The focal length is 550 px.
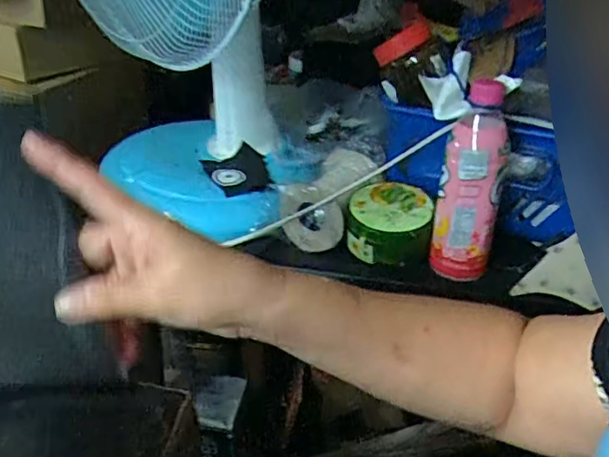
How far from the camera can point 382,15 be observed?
1439 millimetres

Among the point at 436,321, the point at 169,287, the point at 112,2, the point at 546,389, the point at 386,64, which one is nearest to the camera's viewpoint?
the point at 169,287

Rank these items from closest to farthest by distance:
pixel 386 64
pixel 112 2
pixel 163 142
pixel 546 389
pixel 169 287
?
pixel 169 287 < pixel 546 389 < pixel 112 2 < pixel 386 64 < pixel 163 142

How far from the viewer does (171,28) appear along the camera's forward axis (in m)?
0.522

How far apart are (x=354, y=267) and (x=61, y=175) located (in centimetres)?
37.7

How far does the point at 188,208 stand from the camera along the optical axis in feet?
2.093

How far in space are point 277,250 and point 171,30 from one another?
26.5 cm

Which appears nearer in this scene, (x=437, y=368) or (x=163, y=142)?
(x=437, y=368)

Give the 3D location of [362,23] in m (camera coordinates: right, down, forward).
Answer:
(0.143, -0.504, 1.338)

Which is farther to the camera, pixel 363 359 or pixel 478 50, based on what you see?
pixel 478 50

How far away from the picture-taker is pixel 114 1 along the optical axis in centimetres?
55.3

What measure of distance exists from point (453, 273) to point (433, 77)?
21.3 centimetres

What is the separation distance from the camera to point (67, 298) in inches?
11.43

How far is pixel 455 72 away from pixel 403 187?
5.72 inches

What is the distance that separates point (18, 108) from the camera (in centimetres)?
81.5

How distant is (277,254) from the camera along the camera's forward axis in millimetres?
645

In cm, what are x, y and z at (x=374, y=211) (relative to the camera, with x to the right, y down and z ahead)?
(7.8, -1.9, 61.6)

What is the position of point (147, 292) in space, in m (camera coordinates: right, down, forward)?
(-0.083, 0.034, 0.289)

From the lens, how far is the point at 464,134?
537 mm

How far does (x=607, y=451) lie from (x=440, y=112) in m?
0.388

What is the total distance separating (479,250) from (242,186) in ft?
0.935

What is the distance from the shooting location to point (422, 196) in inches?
24.61
